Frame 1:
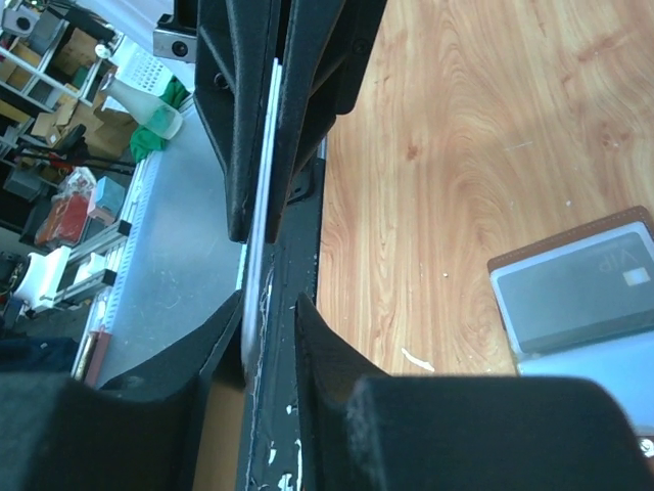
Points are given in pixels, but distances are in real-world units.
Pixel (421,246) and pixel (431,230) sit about 17 mm from each other.
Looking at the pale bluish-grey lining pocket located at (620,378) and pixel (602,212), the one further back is pixel (602,212).
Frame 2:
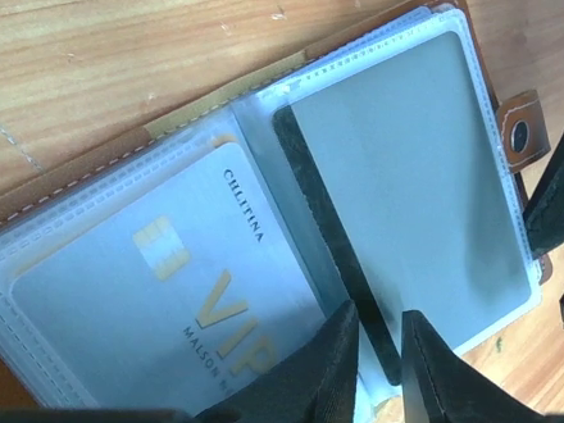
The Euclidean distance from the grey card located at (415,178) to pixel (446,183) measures 10 mm.
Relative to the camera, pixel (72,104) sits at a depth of 120 mm.
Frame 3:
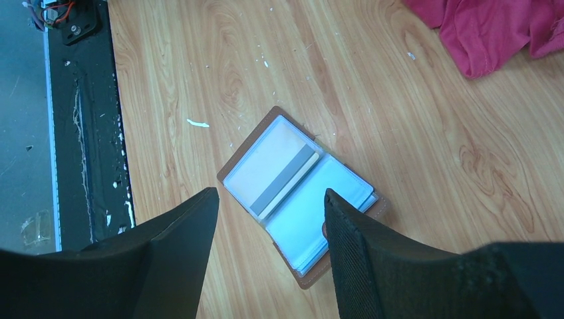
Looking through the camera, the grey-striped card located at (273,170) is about 287 mm away.
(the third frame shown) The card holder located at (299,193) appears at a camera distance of 273 mm.
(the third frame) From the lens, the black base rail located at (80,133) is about 395 mm away.
